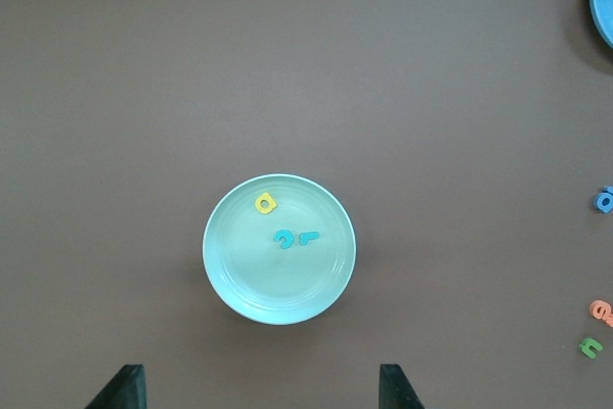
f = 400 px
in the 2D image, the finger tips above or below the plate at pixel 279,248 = below
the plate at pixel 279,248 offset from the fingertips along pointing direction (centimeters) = 37
